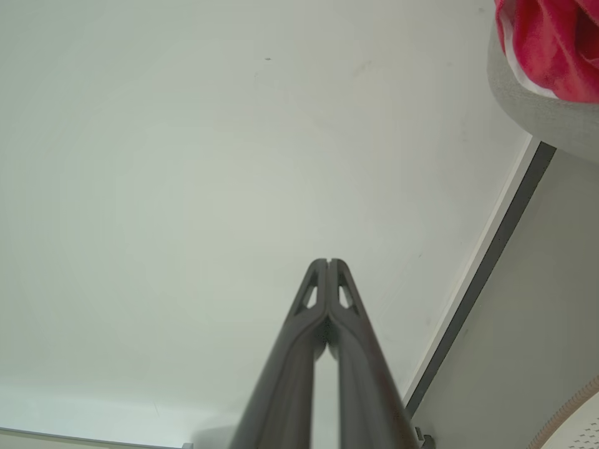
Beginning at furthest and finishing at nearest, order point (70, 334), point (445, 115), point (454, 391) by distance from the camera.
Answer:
point (70, 334) → point (454, 391) → point (445, 115)

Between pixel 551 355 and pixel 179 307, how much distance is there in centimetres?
83.1

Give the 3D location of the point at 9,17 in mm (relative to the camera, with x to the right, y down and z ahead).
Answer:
(-474, -339, 537)

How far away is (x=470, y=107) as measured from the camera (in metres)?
0.55

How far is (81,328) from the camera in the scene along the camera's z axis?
0.84 meters

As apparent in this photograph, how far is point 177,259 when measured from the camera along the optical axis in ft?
2.39

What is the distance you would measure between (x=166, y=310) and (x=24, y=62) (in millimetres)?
566

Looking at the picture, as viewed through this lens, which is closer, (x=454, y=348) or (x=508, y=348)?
(x=508, y=348)

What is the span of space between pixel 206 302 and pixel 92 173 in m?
0.37

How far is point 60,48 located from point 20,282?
1.841 feet

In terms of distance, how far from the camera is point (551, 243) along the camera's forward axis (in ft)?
1.78

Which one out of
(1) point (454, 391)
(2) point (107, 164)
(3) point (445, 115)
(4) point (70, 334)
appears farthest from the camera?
(4) point (70, 334)

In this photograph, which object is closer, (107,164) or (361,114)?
(361,114)

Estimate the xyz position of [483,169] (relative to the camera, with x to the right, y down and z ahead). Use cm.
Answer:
(37.8, -11.5, 59.5)

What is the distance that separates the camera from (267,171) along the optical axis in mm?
626

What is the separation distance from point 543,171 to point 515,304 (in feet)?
0.95

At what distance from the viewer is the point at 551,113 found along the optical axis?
23.9 centimetres

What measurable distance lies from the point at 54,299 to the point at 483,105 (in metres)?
1.07

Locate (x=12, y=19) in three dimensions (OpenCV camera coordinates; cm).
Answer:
(-47.0, -33.7, 53.8)

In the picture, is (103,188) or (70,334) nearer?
(103,188)

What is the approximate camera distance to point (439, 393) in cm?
81.7

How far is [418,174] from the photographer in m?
0.61

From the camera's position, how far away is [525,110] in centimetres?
27.7
